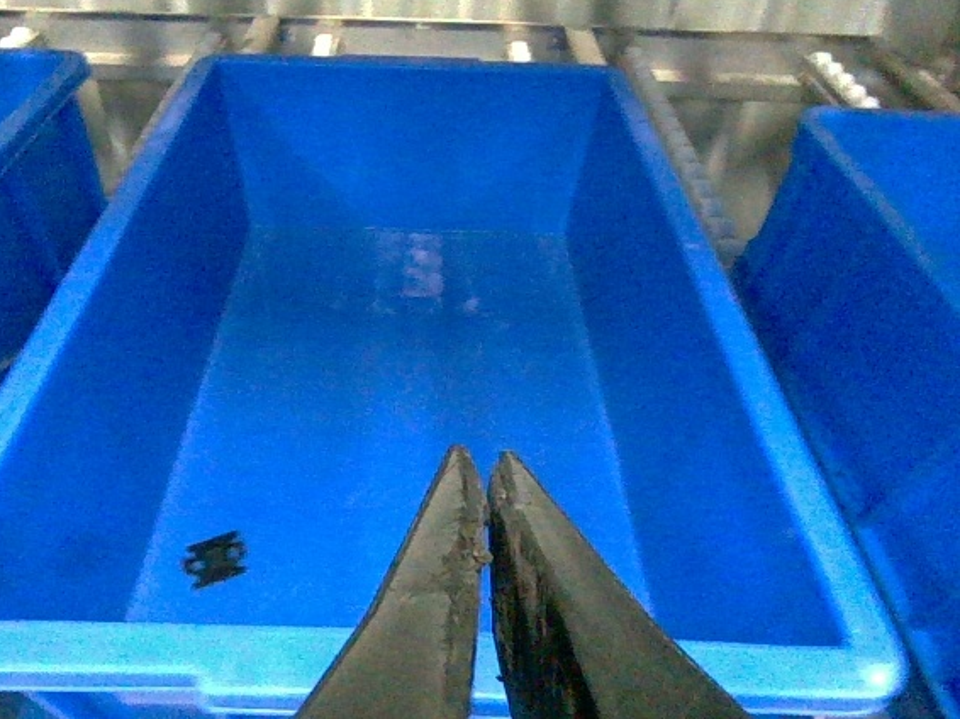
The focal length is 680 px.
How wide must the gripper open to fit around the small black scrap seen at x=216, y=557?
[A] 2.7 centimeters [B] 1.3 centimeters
A

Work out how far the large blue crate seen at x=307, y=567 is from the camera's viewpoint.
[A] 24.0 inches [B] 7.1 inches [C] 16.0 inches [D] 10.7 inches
C

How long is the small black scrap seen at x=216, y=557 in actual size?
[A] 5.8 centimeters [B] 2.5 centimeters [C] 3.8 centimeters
C

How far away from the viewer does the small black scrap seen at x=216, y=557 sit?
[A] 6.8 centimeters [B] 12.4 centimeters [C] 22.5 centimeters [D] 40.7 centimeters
D

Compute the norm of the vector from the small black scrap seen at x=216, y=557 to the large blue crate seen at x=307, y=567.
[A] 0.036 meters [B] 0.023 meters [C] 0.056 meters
C

